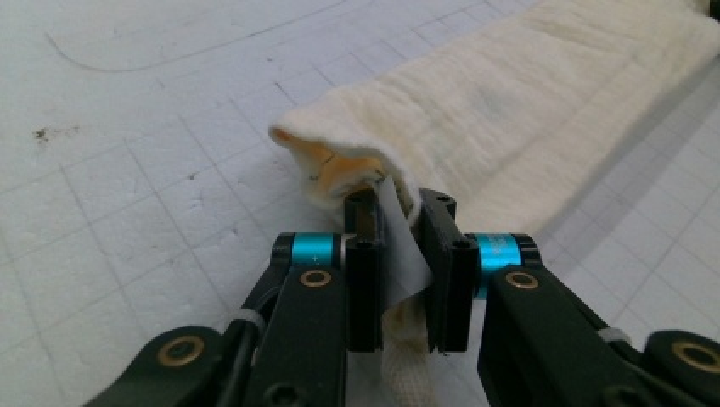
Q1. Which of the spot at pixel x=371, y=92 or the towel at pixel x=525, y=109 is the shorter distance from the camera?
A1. spot at pixel x=371, y=92

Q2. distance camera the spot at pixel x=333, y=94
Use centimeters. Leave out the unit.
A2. 12.9

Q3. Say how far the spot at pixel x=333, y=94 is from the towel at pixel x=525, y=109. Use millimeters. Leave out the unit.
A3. 86

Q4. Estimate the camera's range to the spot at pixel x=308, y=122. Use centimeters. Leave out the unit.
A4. 10.4

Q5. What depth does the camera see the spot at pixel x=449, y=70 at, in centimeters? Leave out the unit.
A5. 16.3

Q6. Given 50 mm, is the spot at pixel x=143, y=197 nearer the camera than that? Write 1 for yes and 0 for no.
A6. 0

